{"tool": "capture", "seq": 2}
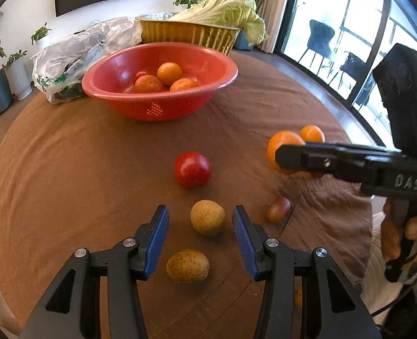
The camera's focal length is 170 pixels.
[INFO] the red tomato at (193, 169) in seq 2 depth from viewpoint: 131 millimeters
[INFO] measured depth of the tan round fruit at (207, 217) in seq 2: 113 millimeters
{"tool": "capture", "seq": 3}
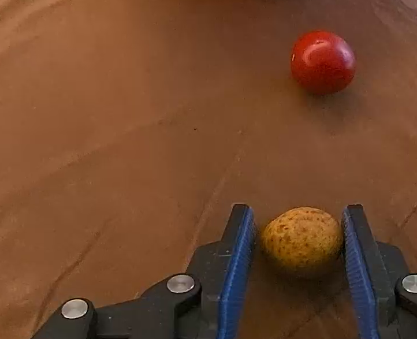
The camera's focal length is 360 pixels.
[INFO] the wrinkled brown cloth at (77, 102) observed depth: 168 millimeters
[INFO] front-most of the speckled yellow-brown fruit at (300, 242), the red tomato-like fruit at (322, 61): the speckled yellow-brown fruit
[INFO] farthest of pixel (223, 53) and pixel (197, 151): pixel (223, 53)
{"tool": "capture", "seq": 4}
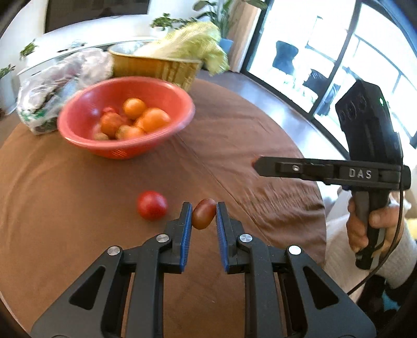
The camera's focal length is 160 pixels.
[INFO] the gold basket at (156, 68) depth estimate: 253 millimeters
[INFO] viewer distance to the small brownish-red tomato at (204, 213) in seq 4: 115 millimeters
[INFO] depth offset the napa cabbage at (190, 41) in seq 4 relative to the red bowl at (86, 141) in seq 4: 119 millimeters
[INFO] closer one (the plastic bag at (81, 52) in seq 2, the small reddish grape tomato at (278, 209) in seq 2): the small reddish grape tomato
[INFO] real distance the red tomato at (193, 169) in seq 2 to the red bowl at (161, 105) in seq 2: 70 millimeters
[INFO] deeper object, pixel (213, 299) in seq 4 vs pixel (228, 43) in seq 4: pixel (228, 43) in seq 4
